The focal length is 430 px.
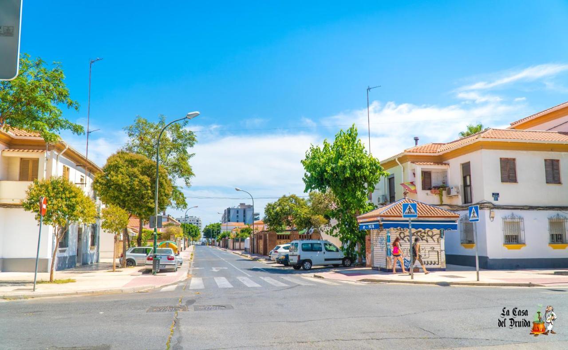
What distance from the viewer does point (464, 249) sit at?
2588 centimetres

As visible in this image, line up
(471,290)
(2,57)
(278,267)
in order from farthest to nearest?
(278,267) → (471,290) → (2,57)

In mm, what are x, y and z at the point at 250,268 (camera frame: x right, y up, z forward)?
(-2203, -6173, 28438)

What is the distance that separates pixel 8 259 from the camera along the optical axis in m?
22.9

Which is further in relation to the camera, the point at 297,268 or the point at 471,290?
the point at 297,268

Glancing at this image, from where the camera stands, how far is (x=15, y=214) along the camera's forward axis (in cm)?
2320

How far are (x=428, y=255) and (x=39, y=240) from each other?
17.5 m

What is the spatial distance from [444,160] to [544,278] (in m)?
11.9

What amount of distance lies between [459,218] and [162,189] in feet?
61.6

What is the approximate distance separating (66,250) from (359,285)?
1908 cm

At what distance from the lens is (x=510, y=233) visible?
24.2 metres

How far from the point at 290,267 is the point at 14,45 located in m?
26.7

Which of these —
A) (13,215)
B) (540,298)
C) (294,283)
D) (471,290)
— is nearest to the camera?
(540,298)

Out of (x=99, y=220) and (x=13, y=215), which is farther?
(x=99, y=220)

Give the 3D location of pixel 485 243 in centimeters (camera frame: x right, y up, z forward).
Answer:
(1114, -376, 2389)

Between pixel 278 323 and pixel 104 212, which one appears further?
pixel 104 212

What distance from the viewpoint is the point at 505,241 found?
24.1 m

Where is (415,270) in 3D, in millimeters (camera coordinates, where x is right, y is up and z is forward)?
(6623, -4791, 21766)

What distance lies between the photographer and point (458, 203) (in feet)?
89.5

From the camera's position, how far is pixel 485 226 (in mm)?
23969

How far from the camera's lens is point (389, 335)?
7.72 metres

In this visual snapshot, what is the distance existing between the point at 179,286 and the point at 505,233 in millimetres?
18003

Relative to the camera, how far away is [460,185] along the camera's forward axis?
88.1ft
